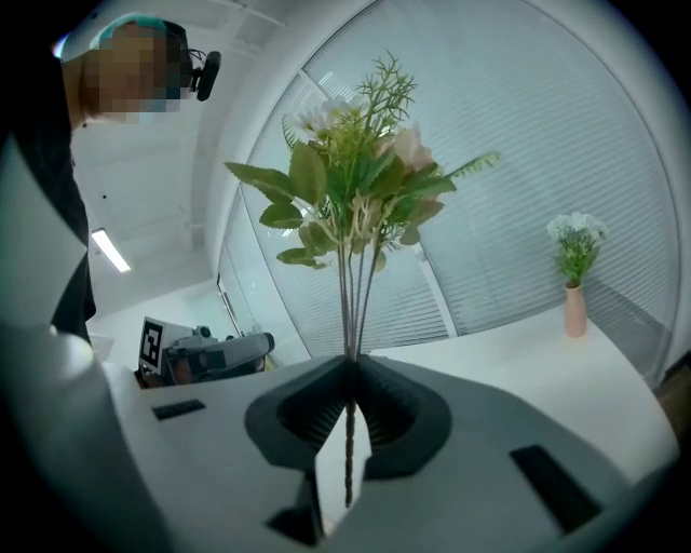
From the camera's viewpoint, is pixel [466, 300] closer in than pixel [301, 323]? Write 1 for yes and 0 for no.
1
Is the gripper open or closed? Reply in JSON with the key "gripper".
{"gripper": "closed"}
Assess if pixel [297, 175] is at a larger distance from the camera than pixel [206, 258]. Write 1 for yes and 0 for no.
0
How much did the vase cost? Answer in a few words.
Can't tell from the photo.
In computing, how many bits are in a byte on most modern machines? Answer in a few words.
Eight bits.
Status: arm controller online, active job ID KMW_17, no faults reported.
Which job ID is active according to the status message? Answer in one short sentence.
The active job ID is KMW_17.
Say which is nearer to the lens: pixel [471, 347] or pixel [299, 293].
Pixel [471, 347]
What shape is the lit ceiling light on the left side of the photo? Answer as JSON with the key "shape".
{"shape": "long thin rectangle"}
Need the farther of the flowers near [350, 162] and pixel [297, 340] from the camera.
Pixel [297, 340]
